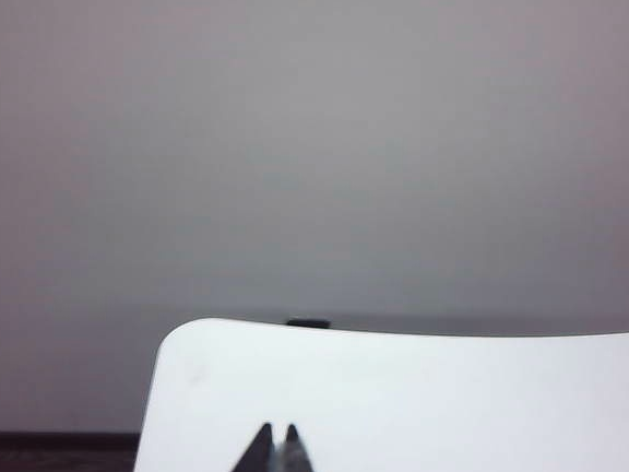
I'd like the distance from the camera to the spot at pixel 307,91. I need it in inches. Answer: around 28.5 inches
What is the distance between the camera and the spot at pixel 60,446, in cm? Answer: around 109.5 centimeters
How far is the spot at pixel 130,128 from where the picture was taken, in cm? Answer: around 73.6 centimeters
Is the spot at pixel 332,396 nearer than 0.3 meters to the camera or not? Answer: no
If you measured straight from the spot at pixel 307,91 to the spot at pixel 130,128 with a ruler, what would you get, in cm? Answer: around 26.4 centimeters
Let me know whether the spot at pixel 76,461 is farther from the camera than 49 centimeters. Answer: yes
